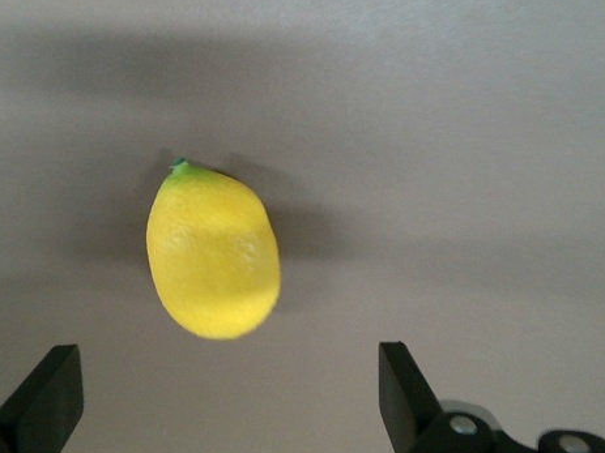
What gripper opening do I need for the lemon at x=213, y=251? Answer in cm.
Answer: 5.9 centimetres.
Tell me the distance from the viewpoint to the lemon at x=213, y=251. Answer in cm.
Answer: 22.2 centimetres.
